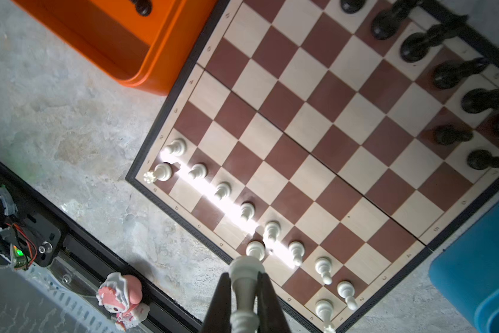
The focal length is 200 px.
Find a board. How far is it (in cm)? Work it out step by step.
Pixel: (318, 166)
Edge pixels: (208, 37), (442, 230)
Apparent size = √((442 - 208)² + (230 - 37)²) = 303 px
Physical size ≈ 27.0 cm
Depth = focal length × physical size / apparent size = 200 × 27.0 / 303 = 17.8 cm
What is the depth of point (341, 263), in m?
0.20
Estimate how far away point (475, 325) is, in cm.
15.7
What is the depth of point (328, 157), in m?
0.19
